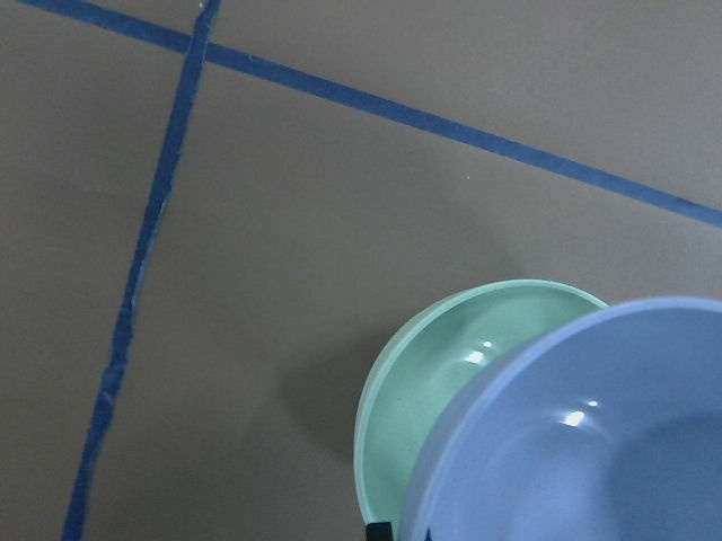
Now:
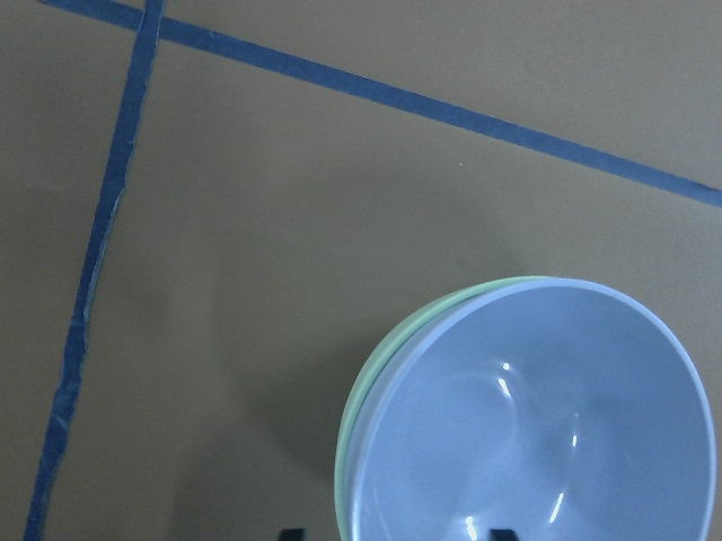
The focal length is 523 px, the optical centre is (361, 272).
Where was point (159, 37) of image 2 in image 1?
[205, 60]
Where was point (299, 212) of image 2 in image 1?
[323, 217]
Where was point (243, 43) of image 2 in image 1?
[278, 66]
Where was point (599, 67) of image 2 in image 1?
[594, 92]
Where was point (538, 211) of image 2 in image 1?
[537, 221]
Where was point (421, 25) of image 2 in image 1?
[436, 53]
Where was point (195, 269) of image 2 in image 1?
[230, 266]
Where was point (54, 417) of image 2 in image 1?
[102, 393]
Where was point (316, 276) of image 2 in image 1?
[337, 275]
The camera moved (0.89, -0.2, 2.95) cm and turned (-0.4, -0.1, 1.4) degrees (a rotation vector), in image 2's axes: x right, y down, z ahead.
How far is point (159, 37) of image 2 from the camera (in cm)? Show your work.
Match in image 1: (205, 60)
Lens distortion: small
With the camera's turn undone = (205, 60) rotated by (0.4, 0.1, -1.4) degrees = (200, 60)
Shift in x = 200 - 159 = 41 px
Pixels from centre = 200 - 361 = -161 px
Depth = (focal length * move right - pixels from centre * move ahead) / shift = (523 * 0.89 - (-161) * 2.95) / 41 = (465.47 - (-474.95)) / 41 = 940.42 / 41 = 22.9 cm
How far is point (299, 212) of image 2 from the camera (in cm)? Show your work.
Match in image 1: (323, 217)
Lens distortion: small
With the camera's turn undone = (323, 217) rotated by (0.4, 0.1, -1.4) degrees = (323, 214)
Shift in x = 323 - 299 = 24 px
Pixels from centre = 323 - 361 = -38 px
Depth = (focal length * move right - pixels from centre * move ahead) / shift = (523 * 0.89 - (-38) * 2.95) / 24 = (465.47 - (-112.1)) / 24 = 577.57 / 24 = 24.1 cm
